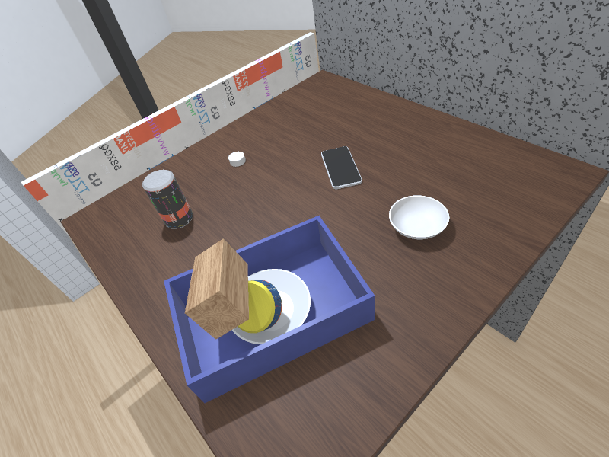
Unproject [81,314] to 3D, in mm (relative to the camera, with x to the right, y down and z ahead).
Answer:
(-994, 384, 1703)

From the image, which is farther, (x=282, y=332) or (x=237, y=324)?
(x=282, y=332)

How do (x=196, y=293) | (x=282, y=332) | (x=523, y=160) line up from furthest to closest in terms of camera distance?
1. (x=523, y=160)
2. (x=282, y=332)
3. (x=196, y=293)

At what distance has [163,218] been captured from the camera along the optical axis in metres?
0.835

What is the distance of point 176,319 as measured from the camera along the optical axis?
0.608 metres

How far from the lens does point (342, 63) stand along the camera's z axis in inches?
46.68

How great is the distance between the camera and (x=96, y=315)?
5.541 ft

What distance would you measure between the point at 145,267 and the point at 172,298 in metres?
0.195

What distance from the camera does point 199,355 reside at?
25.18 inches

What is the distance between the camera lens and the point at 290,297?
0.686m

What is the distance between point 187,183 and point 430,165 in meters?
0.590

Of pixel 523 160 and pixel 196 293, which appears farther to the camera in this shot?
pixel 523 160

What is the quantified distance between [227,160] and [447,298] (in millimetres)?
640

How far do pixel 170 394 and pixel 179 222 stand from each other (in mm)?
868

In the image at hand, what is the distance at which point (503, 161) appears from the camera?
0.855 metres

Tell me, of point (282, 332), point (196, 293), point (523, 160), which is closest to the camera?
point (196, 293)

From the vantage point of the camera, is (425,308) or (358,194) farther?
(358,194)

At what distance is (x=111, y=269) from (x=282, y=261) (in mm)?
366

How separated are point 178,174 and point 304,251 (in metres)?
0.444

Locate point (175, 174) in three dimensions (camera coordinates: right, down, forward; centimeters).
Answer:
(-33.6, -14.2, 99.6)

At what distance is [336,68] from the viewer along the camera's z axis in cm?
122.0

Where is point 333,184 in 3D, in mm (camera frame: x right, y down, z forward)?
(65, -100, 870)

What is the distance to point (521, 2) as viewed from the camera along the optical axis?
73.5cm
